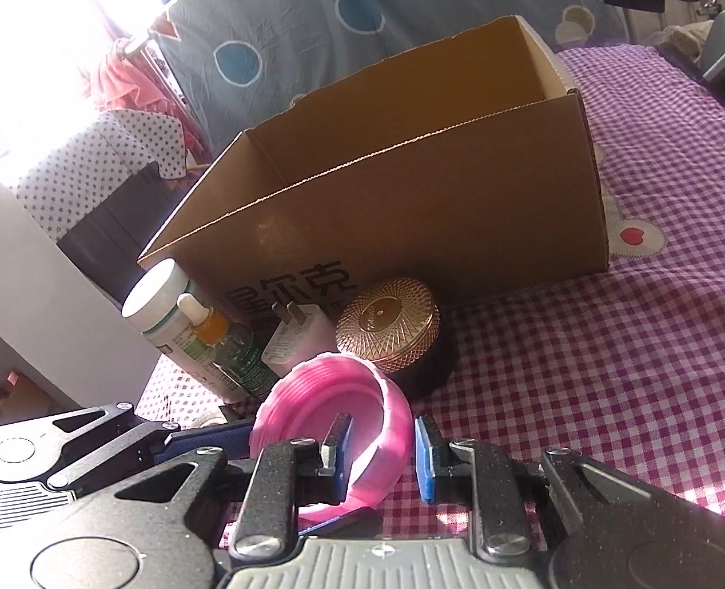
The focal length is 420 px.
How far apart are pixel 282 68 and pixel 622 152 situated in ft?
4.894

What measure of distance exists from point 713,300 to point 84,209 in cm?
123.8

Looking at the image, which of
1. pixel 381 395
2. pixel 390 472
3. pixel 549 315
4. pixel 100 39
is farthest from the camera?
pixel 100 39

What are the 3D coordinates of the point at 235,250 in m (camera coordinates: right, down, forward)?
(-0.078, -0.028, 0.253)

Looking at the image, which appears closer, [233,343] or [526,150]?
[526,150]

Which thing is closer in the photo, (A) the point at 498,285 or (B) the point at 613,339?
(B) the point at 613,339

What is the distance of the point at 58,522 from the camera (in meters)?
0.051

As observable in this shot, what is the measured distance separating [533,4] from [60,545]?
1.593 meters

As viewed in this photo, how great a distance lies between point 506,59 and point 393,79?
0.101 metres

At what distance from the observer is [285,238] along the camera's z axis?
238 mm

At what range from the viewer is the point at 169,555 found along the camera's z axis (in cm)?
5.0

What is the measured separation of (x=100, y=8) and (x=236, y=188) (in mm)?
2113

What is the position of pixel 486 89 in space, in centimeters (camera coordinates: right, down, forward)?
(10.5, -18.0, 33.0)

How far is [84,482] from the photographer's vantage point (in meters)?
0.111

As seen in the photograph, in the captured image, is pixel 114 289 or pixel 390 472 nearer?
pixel 390 472

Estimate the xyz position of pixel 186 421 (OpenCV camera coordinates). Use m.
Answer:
(-0.136, 0.095, 0.298)

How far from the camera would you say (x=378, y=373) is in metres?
0.141

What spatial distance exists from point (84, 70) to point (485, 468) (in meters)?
2.316

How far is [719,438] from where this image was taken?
12.1cm

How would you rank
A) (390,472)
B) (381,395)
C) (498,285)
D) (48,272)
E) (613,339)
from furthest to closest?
(48,272)
(498,285)
(613,339)
(381,395)
(390,472)

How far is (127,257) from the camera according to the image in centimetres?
109.3

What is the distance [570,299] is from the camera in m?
0.210

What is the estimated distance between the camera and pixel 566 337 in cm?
19.6
